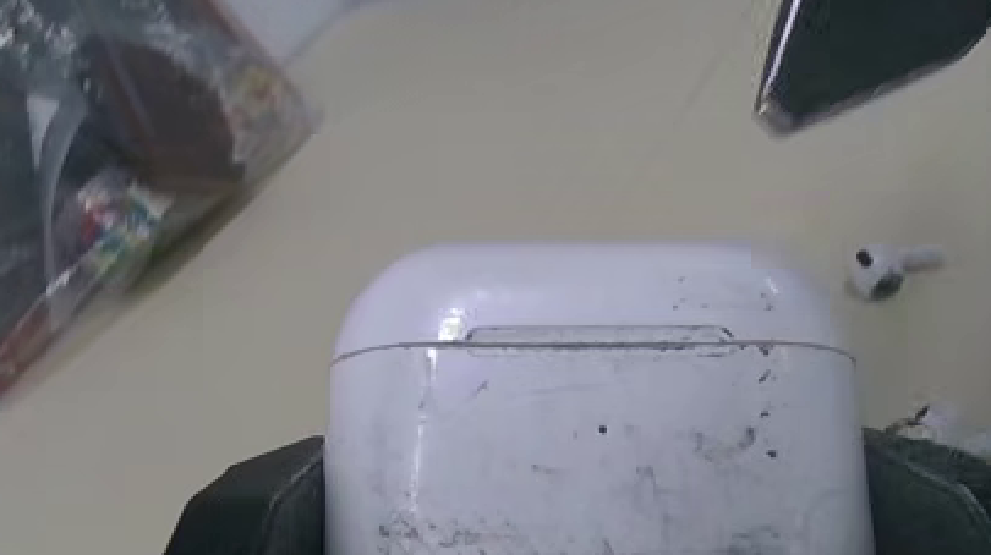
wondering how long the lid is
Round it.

2 inches

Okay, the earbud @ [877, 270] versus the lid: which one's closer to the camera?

The lid

